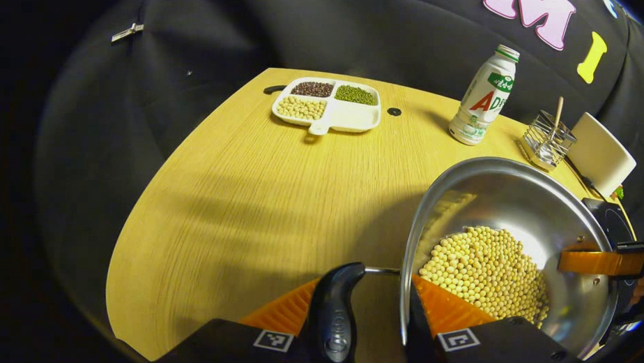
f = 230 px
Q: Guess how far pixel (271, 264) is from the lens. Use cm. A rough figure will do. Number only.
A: 16
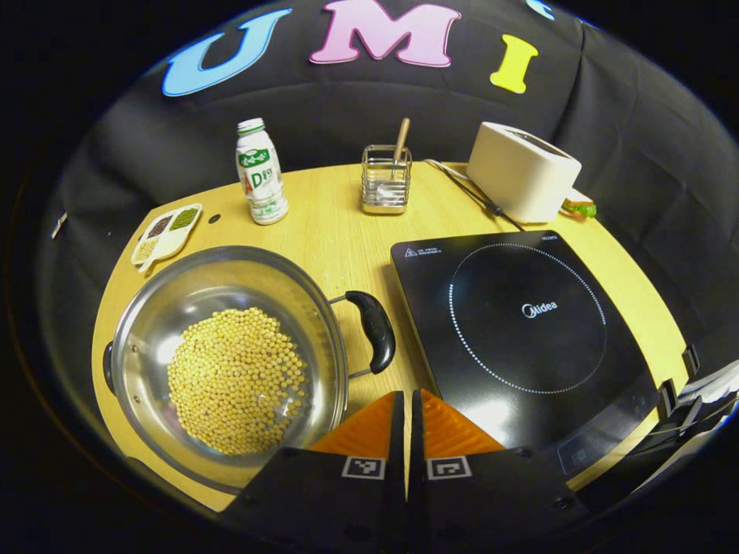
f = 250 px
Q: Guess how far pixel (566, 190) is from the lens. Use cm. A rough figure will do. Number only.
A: 30
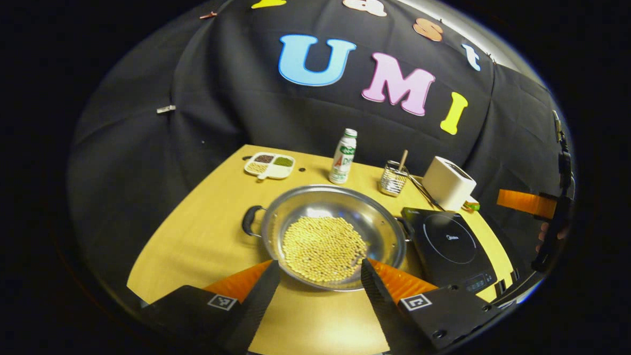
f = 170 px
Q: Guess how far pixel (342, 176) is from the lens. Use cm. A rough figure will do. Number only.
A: 56
